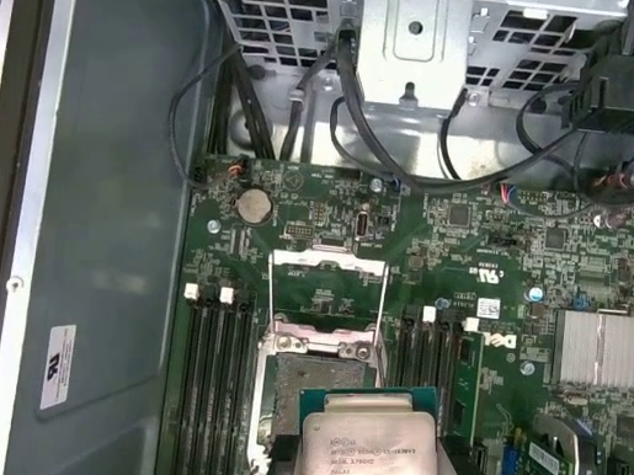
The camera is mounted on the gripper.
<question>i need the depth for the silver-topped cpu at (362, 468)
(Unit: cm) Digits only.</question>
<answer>15</answer>
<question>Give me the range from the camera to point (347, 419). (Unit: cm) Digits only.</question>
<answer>15</answer>
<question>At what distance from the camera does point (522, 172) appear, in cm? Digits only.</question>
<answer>30</answer>
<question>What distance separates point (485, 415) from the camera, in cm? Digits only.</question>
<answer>27</answer>
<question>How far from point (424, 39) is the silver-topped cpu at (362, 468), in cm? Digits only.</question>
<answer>18</answer>
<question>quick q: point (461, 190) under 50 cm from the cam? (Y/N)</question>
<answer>Y</answer>
